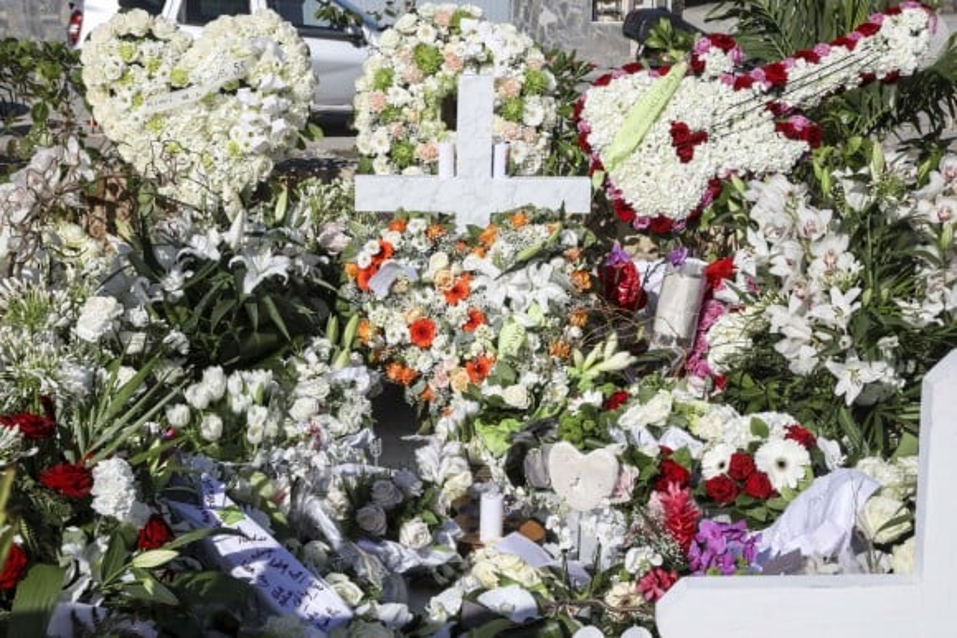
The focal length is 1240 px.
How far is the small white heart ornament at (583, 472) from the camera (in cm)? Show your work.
Endpoints: (547, 469), (620, 469)
Physical size ~ 19.0 cm
Apparent size = 620 - 547 = 73 px
Distance = focal length * physical size / apparent size = 1240 * 19.0 / 73 = 322.7 cm
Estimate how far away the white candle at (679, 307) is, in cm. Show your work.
Endpoints: (689, 257), (670, 346)
Physical size ~ 30.8 cm
Apparent size = sqrt((689 - 670)**2 + (346 - 257)**2) = 91 px
Distance = focal length * physical size / apparent size = 1240 * 30.8 / 91 = 419.7 cm
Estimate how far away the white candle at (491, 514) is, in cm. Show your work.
Endpoints: (492, 490), (490, 542)
Physical size ~ 14.0 cm
Apparent size = sqrt((492 - 490)**2 + (542 - 490)**2) = 52 px
Distance = focal length * physical size / apparent size = 1240 * 14.0 / 52 = 333.8 cm
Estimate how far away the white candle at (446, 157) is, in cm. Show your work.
Endpoints: (446, 140), (446, 178)
Physical size ~ 14.2 cm
Apparent size = 178 - 140 = 38 px
Distance = focal length * physical size / apparent size = 1240 * 14.2 / 38 = 463.4 cm
